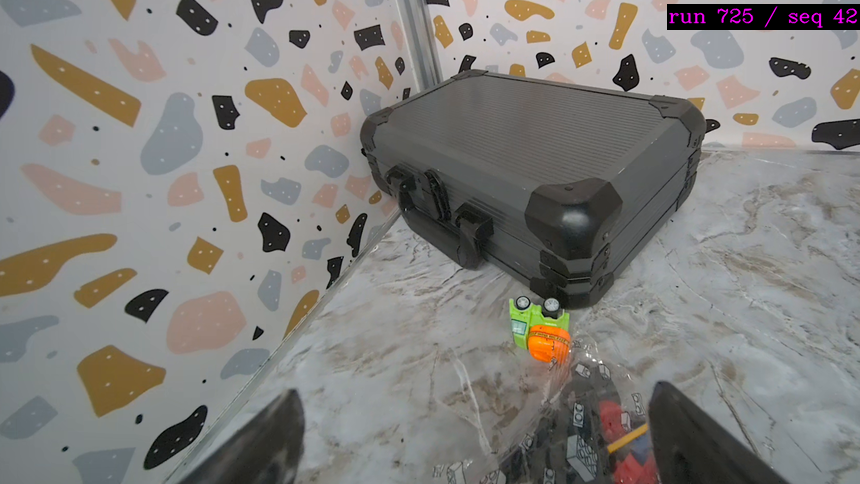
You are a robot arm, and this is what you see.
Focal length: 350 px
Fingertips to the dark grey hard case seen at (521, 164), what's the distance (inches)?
8.6
